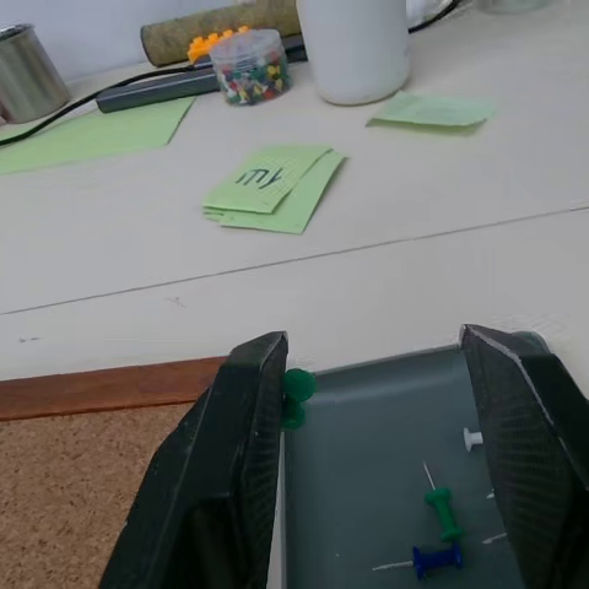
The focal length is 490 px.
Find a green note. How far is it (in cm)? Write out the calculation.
Pixel: (442, 111)
Opposite edges: (382, 107), (494, 112)
Size in the image = sqrt((494 - 382)**2 + (112 - 107)**2) = 112 px
Actual size ~ 7.9 cm
Distance = focal length * actual size / size in the image = 490 * 7.9 / 112 = 34.6 cm
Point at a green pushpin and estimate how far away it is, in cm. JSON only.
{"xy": [437, 497], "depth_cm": 14.3}
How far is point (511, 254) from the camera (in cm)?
22.1
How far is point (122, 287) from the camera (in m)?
0.26
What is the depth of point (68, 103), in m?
0.51
